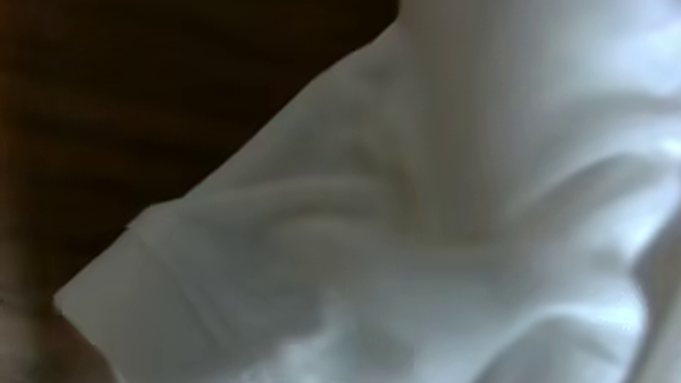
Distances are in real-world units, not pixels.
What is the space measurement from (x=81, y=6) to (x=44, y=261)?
0.045 m

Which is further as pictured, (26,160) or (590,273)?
(590,273)

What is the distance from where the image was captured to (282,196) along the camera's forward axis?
10.7cm

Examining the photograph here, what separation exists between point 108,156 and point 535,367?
0.095 m

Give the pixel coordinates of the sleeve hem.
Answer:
(185, 306)

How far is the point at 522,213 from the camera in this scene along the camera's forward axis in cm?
11.6

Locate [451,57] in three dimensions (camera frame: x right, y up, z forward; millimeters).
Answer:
(19, 23, 106)

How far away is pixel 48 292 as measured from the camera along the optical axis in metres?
0.103

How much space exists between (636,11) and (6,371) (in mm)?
130

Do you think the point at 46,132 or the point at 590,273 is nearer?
the point at 46,132

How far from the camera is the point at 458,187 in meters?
0.113

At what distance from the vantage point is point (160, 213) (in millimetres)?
104

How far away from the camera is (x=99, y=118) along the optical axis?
101mm

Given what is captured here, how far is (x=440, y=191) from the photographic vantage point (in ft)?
0.369

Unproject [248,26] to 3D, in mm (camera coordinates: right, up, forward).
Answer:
(-17, 29, 105)

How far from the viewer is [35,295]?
102 mm

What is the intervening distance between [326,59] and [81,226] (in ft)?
0.175
